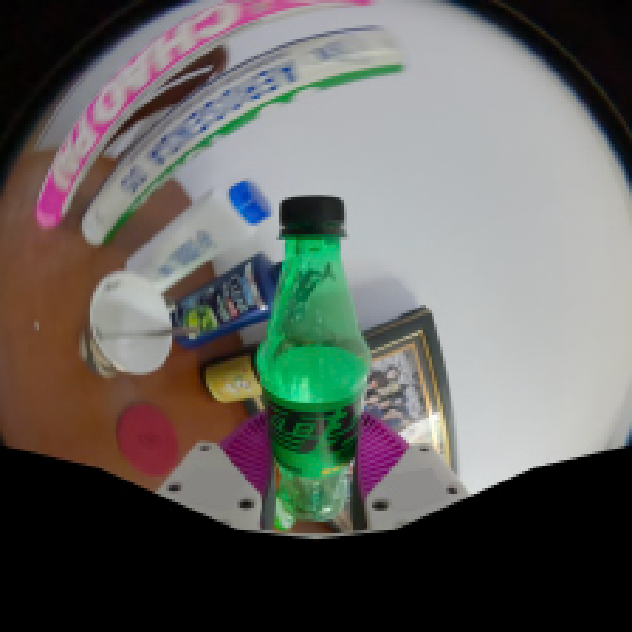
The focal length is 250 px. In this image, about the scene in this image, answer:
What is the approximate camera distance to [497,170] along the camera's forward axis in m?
0.33

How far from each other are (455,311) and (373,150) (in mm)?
337

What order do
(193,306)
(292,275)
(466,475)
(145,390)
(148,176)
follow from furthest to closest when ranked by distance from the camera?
1. (466,475)
2. (193,306)
3. (145,390)
4. (148,176)
5. (292,275)

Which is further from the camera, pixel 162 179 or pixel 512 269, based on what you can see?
pixel 512 269

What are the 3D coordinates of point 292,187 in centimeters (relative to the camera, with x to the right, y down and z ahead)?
(-4.6, -23.9, 41.9)

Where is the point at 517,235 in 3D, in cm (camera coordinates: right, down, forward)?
(40.5, -16.0, 34.7)

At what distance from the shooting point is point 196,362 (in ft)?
1.14

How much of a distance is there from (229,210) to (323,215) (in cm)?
17.5

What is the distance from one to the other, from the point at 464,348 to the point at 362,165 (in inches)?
15.64

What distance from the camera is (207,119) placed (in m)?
0.14

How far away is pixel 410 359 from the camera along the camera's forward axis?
1.306ft

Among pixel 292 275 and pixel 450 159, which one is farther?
pixel 450 159

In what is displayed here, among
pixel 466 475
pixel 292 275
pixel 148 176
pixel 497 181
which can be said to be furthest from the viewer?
pixel 466 475

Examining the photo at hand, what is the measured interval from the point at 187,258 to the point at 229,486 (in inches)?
10.31

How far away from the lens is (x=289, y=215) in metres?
0.09

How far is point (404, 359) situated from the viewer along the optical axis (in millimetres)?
400

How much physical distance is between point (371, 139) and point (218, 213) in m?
0.34

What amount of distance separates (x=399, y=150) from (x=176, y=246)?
409 millimetres

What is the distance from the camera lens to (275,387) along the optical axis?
0.10 m

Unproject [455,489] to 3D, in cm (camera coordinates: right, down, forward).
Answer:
(5.3, 6.6, 6.3)

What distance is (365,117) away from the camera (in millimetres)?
361

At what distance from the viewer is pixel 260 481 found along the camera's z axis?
0.08 m

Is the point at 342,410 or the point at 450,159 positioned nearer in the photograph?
the point at 342,410
